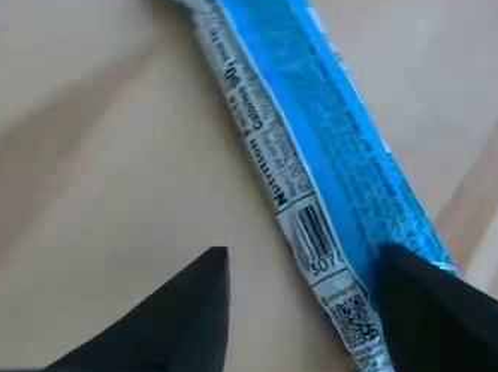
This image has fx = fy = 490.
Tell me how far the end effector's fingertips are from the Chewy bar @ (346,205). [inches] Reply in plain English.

The separation between the fingertips and the Chewy bar @ (346,205) measures 0.6 inches.

